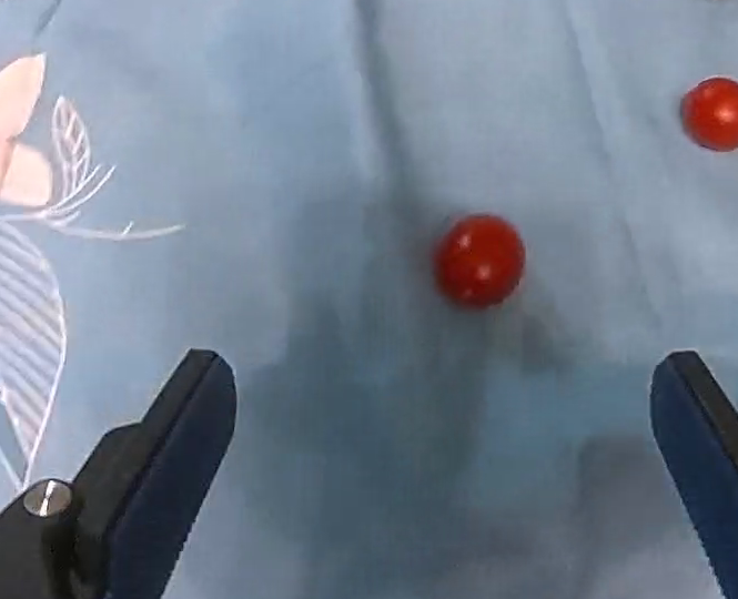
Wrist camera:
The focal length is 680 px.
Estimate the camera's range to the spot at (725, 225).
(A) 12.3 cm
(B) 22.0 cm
B

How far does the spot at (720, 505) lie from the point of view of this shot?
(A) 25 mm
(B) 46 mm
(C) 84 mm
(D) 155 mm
C

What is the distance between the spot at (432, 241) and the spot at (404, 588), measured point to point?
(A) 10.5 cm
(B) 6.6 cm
A

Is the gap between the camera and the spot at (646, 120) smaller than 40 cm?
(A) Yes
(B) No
A

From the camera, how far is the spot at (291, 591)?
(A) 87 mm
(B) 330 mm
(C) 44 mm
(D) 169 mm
D

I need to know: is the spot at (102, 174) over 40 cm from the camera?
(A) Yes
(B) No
B

